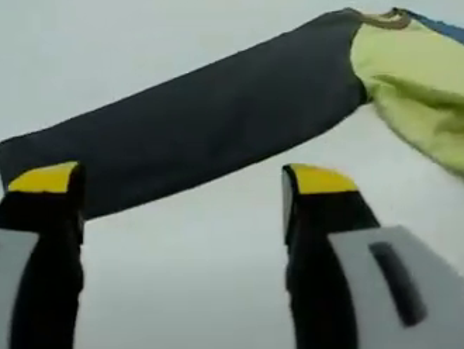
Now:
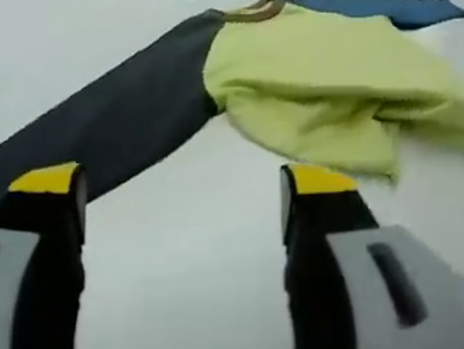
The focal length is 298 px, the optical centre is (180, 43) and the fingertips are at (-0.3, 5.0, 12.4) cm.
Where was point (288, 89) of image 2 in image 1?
[427, 92]
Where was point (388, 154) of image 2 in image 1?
out of view
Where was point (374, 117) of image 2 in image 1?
out of view
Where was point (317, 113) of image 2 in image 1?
[446, 118]
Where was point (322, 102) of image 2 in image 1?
[450, 109]
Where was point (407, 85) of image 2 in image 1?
out of view
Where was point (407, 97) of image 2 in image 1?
out of view
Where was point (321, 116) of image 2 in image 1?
[448, 122]
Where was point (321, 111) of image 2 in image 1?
[449, 118]
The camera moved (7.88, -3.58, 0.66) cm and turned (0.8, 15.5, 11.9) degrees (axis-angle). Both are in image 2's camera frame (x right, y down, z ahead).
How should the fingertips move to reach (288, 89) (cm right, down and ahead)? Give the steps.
Match in image 1: (427, 92)
Lens distortion: too large to triangulate
Depth by eye ≈ 26.6 cm
Right of the camera ≈ 10.3 cm
Down from the camera ≈ 4.4 cm
Offset = (right, down, depth) - fingertips = (10.3, 4.4, 26.6) - (-0.3, 5.0, 12.4) = (10.6, -0.6, 14.2) cm
If I closed now, would that point be between the fingertips? no
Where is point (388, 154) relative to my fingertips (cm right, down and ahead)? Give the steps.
Match in image 1: out of view, so can't triangulate
Depth by eye ≈ 19.2 cm
Right of the camera ≈ 17.6 cm
Down from the camera ≈ 9.4 cm
Offset = (right, down, depth) - fingertips = (17.6, 9.4, 19.2) - (-0.3, 5.0, 12.4) = (17.9, 4.4, 6.8) cm
If I closed now, would that point be between the fingertips? no
